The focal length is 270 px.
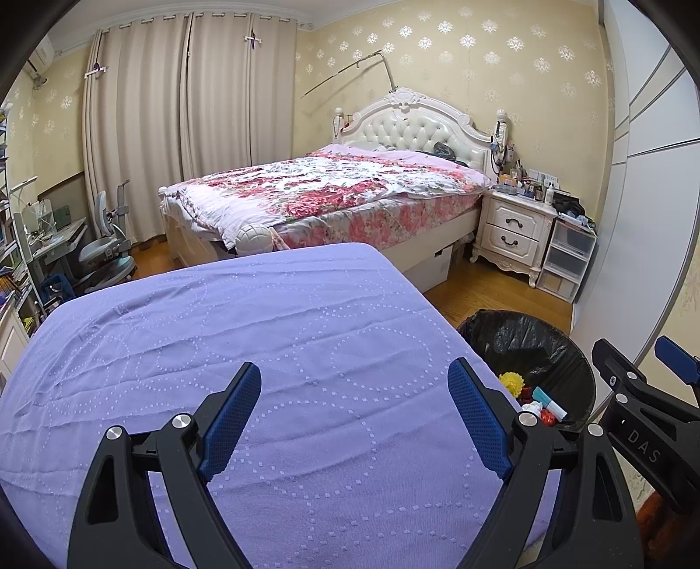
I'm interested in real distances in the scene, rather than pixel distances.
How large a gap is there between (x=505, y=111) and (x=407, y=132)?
36.60 inches

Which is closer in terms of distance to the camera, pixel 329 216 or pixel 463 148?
pixel 329 216

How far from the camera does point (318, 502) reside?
5.73 inches

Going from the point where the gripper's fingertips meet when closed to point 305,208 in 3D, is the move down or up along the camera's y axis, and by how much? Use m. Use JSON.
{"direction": "up", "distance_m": 0.283}

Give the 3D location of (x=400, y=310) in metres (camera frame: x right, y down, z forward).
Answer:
(0.059, 0.020, 0.335)

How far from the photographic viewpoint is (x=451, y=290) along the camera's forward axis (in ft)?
5.100

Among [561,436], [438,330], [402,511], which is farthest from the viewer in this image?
[438,330]

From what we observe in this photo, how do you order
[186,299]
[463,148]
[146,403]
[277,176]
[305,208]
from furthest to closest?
[463,148], [277,176], [305,208], [186,299], [146,403]

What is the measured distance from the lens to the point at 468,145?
1.815 meters

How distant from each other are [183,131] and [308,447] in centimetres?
296.2

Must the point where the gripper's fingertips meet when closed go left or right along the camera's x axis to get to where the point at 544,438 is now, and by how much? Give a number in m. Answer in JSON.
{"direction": "right", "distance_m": 0.058}

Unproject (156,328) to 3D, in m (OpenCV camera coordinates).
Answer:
(-0.269, 0.048, 0.292)

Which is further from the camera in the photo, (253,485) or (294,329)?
(294,329)

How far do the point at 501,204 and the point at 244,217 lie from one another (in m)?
1.600

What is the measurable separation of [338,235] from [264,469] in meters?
0.737

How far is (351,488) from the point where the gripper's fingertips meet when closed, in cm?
10.8

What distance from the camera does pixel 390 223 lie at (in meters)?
1.007

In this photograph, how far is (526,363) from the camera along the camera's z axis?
16.32 inches

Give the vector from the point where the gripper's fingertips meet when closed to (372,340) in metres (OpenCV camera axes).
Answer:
(0.020, 0.016, 0.160)

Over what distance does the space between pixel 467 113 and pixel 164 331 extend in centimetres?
245.9

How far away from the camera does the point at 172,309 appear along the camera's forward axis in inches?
12.98

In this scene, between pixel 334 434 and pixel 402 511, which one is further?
pixel 334 434

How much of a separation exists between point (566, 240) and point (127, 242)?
3343mm

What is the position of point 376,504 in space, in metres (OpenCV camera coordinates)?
(0.016, 0.147, 0.145)

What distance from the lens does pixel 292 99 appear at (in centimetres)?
261.7

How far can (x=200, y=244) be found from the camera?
1000 millimetres

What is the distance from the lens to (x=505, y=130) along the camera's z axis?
153.6cm
